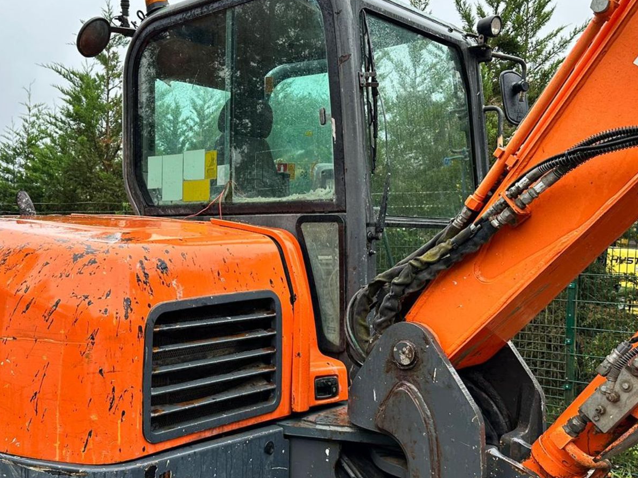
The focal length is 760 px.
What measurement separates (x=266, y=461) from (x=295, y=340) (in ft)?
1.38

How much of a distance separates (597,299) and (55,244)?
4.79 metres

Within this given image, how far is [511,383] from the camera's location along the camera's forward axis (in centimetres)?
270

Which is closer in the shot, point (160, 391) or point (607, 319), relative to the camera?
point (160, 391)

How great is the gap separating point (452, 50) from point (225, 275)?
170 centimetres

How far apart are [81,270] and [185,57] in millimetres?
1440

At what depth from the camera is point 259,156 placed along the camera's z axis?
2.96 m

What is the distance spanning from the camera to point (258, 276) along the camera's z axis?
2.54 m

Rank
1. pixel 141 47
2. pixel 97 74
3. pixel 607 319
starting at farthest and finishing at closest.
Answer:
pixel 97 74
pixel 607 319
pixel 141 47

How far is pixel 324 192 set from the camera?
2757mm

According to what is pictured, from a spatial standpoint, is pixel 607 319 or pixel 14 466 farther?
pixel 607 319

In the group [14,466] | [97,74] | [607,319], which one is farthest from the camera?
[97,74]

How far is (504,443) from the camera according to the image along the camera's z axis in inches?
97.7

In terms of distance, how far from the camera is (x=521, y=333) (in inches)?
258

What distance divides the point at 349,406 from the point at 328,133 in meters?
0.97

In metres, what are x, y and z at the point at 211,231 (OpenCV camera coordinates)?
(-0.38, -0.03, 2.70)

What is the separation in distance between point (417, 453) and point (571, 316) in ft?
13.6

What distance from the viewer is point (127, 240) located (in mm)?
2337

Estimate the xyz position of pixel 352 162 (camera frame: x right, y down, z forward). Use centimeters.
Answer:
(11, -26, 269)

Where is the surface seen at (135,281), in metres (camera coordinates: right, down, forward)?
(-0.53, 0.12, 2.17)

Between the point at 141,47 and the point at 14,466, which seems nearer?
the point at 14,466

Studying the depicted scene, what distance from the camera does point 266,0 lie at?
115 inches

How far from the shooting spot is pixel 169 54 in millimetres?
3383
